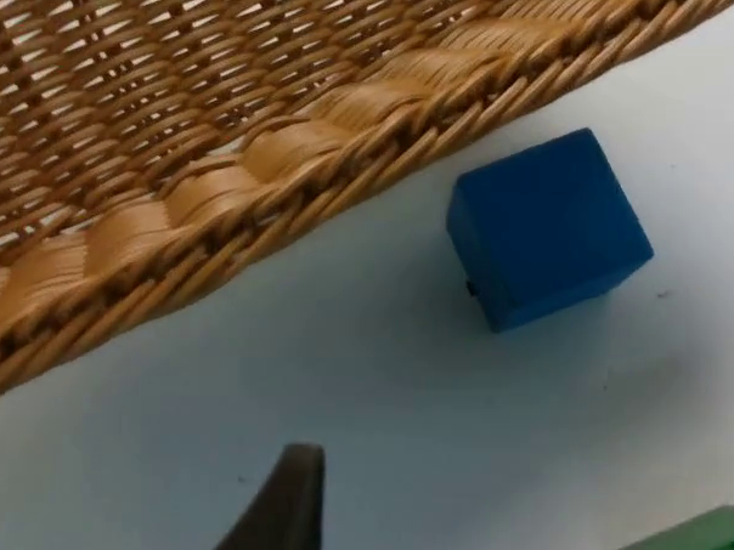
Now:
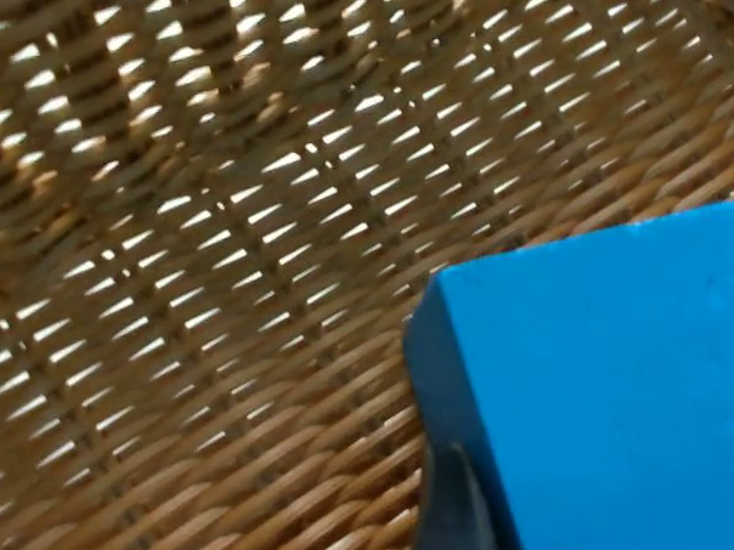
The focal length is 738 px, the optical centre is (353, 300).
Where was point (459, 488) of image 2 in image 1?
on the gripper
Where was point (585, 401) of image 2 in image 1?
out of view
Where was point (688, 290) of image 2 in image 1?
out of view
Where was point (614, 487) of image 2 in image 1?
out of view
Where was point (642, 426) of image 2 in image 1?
out of view
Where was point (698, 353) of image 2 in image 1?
out of view
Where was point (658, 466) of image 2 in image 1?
out of view
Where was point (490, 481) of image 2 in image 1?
on the gripper
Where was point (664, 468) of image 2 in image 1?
out of view
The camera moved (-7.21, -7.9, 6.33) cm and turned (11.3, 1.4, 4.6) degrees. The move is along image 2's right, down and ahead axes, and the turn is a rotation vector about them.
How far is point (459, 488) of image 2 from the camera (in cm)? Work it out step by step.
Match in image 1: it moves with the camera, so can't triangulate
Depth ≈ 10.1 cm
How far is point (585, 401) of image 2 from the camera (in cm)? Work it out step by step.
Match in image 1: out of view, so can't triangulate
Depth ≈ 10.4 cm
